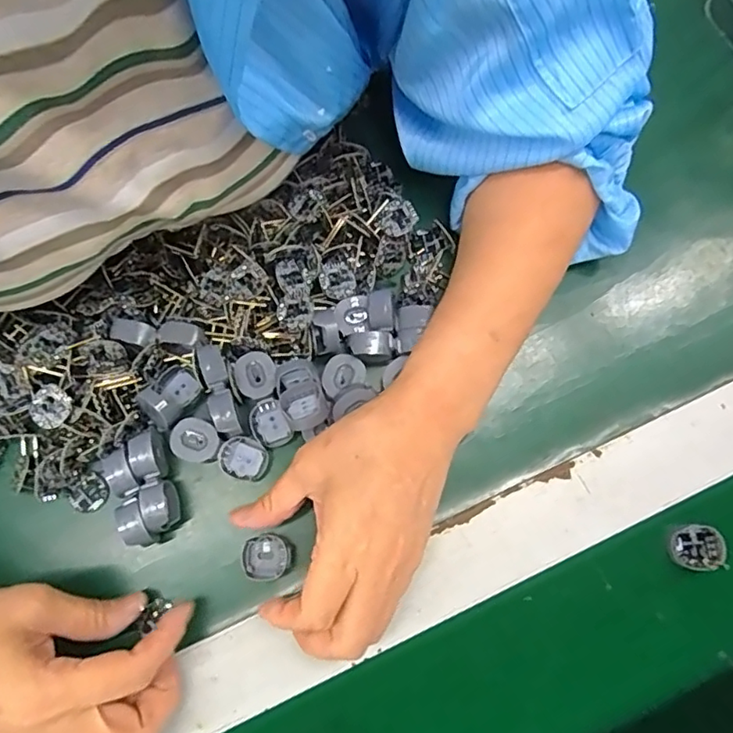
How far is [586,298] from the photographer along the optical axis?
0.37m

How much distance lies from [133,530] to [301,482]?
9.9 cm

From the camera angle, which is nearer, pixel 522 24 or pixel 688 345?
pixel 522 24

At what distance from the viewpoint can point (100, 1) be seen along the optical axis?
21.4 centimetres

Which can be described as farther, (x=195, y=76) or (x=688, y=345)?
(x=688, y=345)

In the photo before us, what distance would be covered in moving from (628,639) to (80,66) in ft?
1.31

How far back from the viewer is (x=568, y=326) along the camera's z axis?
14.22 inches

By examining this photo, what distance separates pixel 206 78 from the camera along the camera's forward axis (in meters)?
0.25

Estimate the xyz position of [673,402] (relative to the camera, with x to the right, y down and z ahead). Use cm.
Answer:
(18.8, 2.2, 34.8)

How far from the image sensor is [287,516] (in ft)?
1.04

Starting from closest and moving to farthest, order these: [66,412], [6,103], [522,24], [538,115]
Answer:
1. [6,103]
2. [522,24]
3. [538,115]
4. [66,412]

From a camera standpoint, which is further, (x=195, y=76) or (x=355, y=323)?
(x=355, y=323)

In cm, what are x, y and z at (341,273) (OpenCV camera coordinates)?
(-1.6, -5.8, 35.4)

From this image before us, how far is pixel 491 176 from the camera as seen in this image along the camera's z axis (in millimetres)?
320

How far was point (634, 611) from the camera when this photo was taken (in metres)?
0.33

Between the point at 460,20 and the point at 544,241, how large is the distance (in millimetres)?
116

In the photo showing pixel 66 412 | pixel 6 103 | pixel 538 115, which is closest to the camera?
pixel 6 103

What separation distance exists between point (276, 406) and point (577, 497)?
7.42 inches

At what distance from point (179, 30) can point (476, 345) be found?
0.638ft

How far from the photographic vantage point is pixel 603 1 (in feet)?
0.86

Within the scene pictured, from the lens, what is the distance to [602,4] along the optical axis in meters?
0.27

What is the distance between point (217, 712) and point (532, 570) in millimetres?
194

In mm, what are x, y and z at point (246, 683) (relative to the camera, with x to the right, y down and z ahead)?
(-68, 178, 320)
